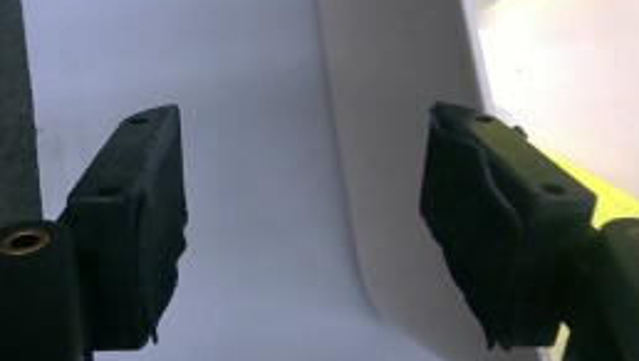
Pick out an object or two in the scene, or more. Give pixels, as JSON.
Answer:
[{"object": "white bin", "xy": [387, 119]}]

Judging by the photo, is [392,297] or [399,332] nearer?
[392,297]

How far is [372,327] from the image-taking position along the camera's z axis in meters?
0.241

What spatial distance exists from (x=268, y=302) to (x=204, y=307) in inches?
1.10

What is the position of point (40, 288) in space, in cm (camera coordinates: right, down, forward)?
(-3.5, 1.3, 6.4)

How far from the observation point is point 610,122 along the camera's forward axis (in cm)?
26.8

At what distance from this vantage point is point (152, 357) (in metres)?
0.223

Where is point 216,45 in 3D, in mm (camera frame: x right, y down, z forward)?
(-48, -62, 243)

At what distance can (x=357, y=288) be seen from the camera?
0.242 m

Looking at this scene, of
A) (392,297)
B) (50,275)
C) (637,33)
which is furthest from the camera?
(637,33)

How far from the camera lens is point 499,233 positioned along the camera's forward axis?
86mm

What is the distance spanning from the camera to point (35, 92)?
22.6 centimetres

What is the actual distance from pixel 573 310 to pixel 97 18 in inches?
8.89

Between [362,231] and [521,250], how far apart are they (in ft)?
0.463

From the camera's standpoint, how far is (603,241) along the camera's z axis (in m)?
0.077

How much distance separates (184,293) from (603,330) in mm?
184

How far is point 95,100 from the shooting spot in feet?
0.756

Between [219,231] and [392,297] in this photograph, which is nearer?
[392,297]
